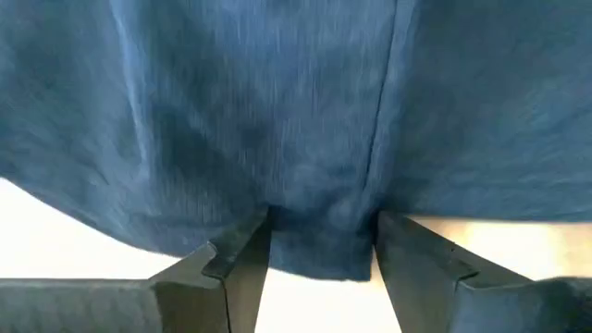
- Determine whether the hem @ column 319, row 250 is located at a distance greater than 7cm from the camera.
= Yes
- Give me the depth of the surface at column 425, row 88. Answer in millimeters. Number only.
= 94
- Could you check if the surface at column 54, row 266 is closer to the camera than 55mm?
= No
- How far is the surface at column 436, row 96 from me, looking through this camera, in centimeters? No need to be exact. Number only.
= 9
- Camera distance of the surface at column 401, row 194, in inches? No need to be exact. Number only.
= 4
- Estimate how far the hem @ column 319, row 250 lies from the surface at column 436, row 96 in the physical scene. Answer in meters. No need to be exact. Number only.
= 0.07
